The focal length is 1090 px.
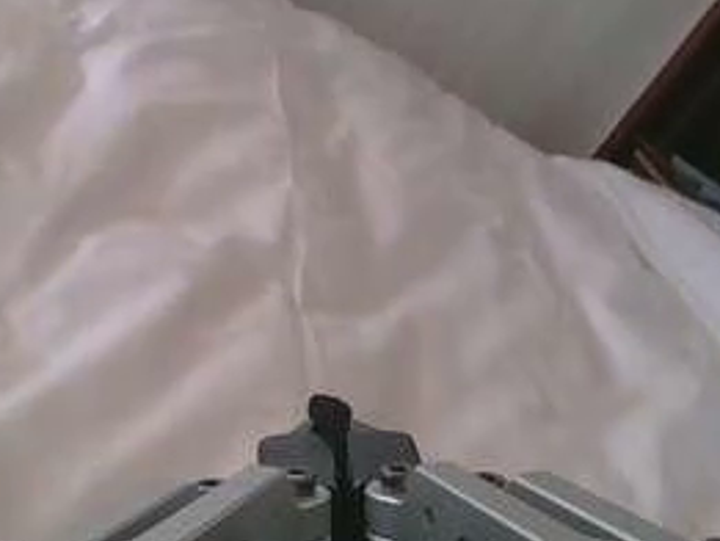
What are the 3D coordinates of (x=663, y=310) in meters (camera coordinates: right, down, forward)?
(0.331, 0.042, 1.231)

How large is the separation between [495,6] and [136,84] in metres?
2.945

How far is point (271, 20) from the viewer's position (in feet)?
4.265

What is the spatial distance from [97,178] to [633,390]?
1.730ft

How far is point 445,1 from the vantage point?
3.611 metres

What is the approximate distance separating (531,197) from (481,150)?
0.097 m

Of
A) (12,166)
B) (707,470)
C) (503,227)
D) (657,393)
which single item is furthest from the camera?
(503,227)

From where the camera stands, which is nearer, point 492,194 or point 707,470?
point 707,470

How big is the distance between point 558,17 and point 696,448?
116.52 inches

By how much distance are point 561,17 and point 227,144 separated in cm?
303.1

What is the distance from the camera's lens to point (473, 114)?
162.9 cm

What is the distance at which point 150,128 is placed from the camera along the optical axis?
80.4 cm

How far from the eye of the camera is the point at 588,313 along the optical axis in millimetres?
1128

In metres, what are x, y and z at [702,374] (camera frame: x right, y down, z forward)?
(0.329, 0.099, 1.093)

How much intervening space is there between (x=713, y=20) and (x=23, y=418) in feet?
11.661

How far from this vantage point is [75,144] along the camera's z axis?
71.5 cm

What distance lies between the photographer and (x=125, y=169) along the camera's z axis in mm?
729

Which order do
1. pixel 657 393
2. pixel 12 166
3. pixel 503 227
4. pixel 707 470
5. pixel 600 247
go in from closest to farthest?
1. pixel 12 166
2. pixel 707 470
3. pixel 657 393
4. pixel 503 227
5. pixel 600 247

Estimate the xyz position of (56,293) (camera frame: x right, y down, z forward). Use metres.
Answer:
(-0.163, 0.012, 0.575)

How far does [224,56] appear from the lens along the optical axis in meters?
1.039

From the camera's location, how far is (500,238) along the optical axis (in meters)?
1.129

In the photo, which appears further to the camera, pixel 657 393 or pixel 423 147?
pixel 423 147

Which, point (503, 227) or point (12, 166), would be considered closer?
point (12, 166)
